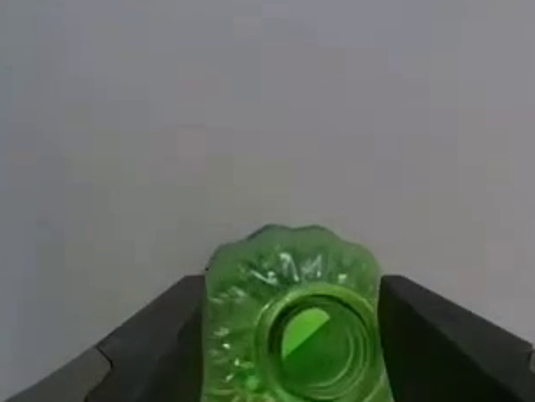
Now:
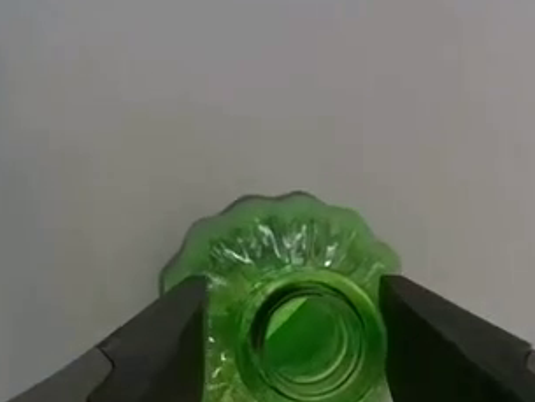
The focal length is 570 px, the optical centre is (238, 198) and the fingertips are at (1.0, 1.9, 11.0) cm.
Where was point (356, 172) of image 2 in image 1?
[367, 212]
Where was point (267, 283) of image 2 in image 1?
[282, 295]
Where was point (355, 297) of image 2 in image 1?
[363, 305]
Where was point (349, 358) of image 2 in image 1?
[356, 363]
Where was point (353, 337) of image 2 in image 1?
[359, 344]
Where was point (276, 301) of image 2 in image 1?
[290, 310]
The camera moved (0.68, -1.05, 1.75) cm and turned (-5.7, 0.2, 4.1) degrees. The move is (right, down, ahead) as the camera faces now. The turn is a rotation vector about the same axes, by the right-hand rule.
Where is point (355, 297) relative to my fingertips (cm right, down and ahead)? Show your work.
Match in image 1: (363, 305)
Lens distortion: small
Without the rotation = (363, 305) rotated by (5.7, -0.2, -4.1) degrees = (365, 238)
Disparity in y = 238 − 297 = -59 px
Pixels from centre = 238 − 198 = 40 px
Depth = (focal length × move down − pixels from centre × move ahead) ÷ disparity = (570 × (-1.05) − 40 × 1.75) ÷ (-59) = (-598.5 − 70) ÷ (-59) = -668.5 ÷ (-59) = 11.3 cm
Right of the camera = (x − centre x) × depth ÷ focal length = (355 − 238) × 11.3 ÷ 570 = 2.3 cm
Down from the camera = (y − centre y) × depth ÷ focal length = (297 − 198) × 11.3 ÷ 570 = 2.0 cm
Offset = (right, down, depth) − fingertips = (2.3, 2.0, 11.3) − (1.0, 1.9, 11.0) = (1.3, 0.1, 0.3) cm
Between the fingers? yes
